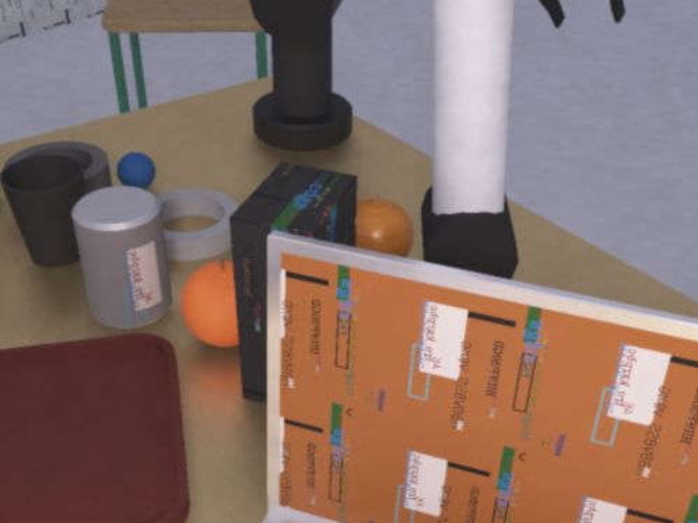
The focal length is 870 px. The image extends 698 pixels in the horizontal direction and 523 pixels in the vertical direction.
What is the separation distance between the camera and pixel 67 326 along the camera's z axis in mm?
792

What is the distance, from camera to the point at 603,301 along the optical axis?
1.476ft

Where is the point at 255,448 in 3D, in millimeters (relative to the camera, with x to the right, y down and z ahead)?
(-73, 145, 667)

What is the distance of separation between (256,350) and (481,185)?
222 millimetres

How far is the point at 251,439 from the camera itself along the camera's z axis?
0.675 metres

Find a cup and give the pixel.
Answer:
(45,207)

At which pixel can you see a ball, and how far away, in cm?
(136, 171), 97.8 cm

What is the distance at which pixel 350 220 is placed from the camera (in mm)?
681

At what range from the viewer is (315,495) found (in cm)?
57.8

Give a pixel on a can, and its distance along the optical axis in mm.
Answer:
(123,256), 744 mm

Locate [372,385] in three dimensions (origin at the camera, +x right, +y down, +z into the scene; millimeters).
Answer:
(14, 75, 520)

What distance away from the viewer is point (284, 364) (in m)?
0.536

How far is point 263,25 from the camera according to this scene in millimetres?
1026

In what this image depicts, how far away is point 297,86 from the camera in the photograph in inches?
42.38
